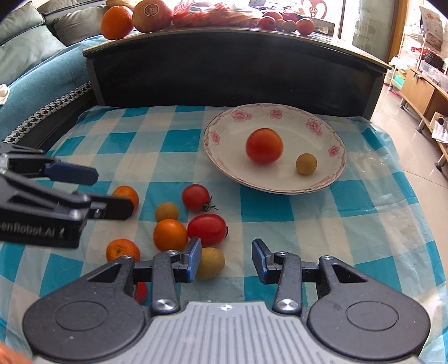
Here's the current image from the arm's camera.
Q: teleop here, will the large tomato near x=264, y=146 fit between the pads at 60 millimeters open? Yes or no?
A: yes
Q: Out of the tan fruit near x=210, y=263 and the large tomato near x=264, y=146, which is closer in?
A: the tan fruit
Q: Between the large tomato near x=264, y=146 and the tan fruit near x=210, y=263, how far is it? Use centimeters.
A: ~13.9 centimeters
